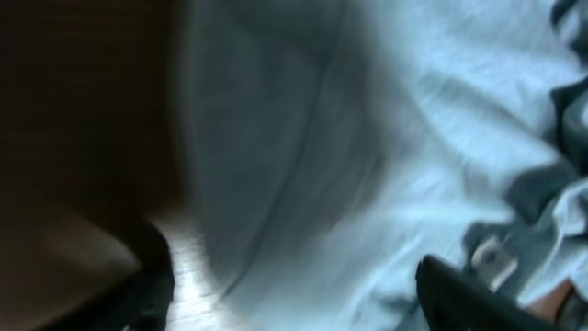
- TCP move to the cloth @ <368, 138> (L/R, U/D, F/B): 2.9 centimeters right, 3.0 centimeters up, 4.0 centimeters forward
